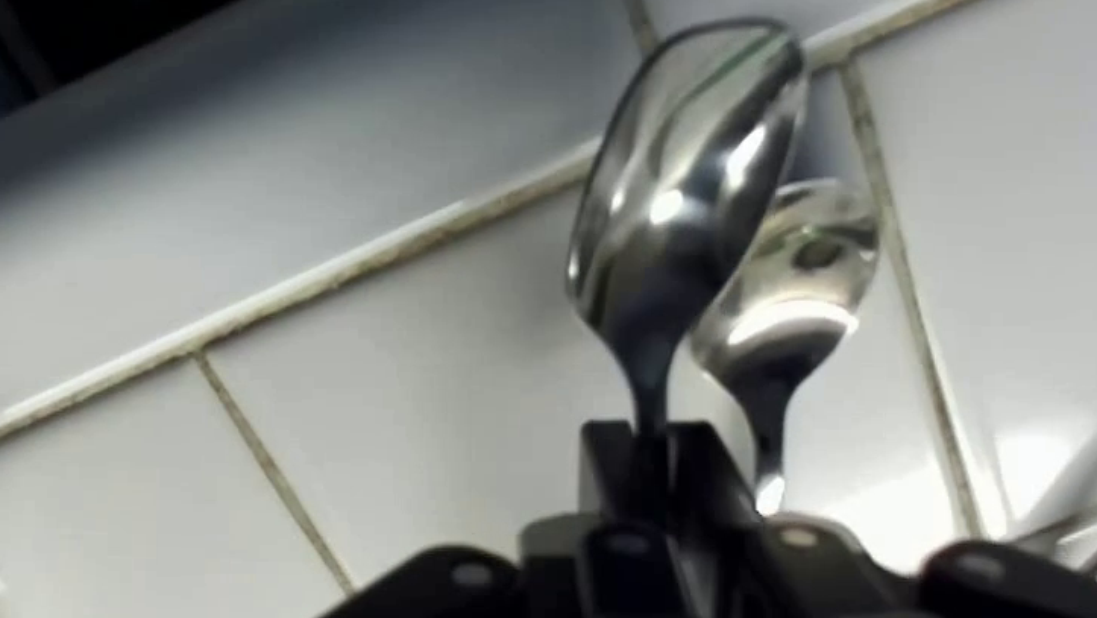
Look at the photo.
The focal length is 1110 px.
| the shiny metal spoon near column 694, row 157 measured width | 2.3 centimeters |
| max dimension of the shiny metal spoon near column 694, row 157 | 4.7 centimeters |
